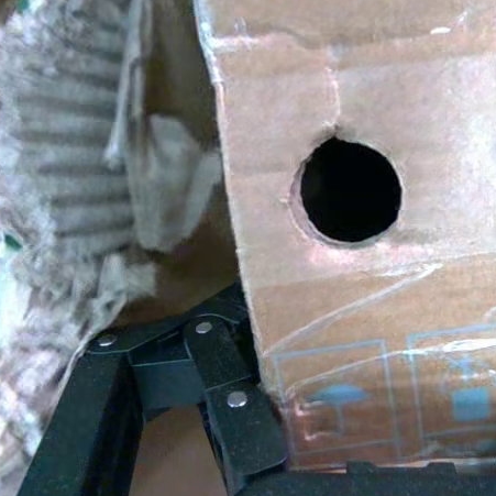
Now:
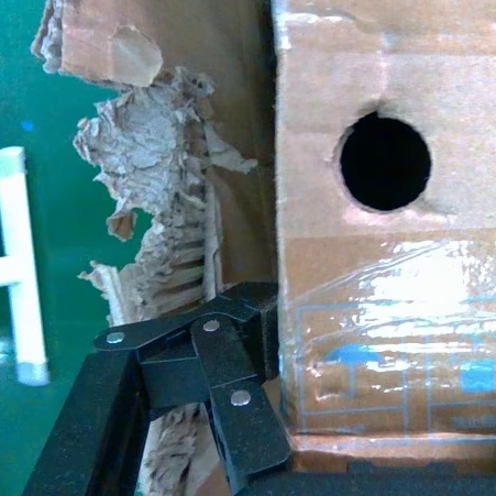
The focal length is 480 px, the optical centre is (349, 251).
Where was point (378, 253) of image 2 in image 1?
moved
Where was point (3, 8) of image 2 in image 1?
out of view
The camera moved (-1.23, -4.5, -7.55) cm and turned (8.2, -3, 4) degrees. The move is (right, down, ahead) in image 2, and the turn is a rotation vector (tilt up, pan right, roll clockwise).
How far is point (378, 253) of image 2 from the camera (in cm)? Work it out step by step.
In image 1: it moved, so can't triangulate
Depth ≈ 10.0 cm
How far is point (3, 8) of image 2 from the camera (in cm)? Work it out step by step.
In image 1: out of view, so can't triangulate
Depth ≈ 29.2 cm
